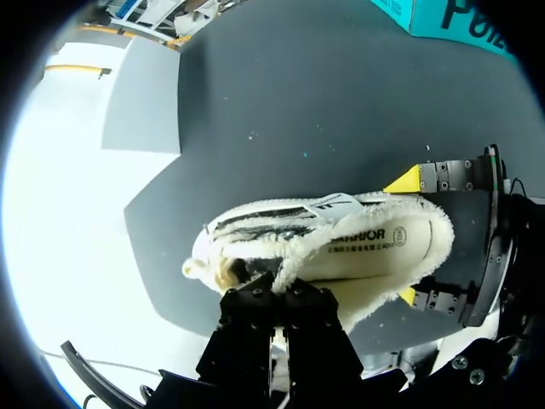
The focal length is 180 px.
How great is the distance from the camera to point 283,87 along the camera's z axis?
17.5cm

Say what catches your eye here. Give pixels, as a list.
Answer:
- shoe [256,231]
- fleecy tongue [294,265]

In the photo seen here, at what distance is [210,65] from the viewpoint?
0.215 meters

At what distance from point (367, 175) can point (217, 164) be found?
0.594ft

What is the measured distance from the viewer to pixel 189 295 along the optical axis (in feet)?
0.969

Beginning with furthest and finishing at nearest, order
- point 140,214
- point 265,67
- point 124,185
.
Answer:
point 140,214
point 124,185
point 265,67

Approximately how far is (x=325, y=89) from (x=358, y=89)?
35 millimetres

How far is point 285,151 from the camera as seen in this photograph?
185 mm

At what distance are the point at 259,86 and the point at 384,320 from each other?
12.74 inches

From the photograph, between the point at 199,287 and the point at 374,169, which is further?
the point at 199,287

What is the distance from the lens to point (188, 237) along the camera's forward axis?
267 millimetres

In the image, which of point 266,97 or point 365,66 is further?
point 266,97

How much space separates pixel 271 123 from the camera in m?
0.187

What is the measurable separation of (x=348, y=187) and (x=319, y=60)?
154 millimetres

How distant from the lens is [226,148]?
216 millimetres

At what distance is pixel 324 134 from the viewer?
0.543 ft

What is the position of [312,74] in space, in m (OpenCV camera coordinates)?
(0.039, -0.152, 0.159)

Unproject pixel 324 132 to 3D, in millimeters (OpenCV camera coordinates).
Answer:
(47, -77, 165)
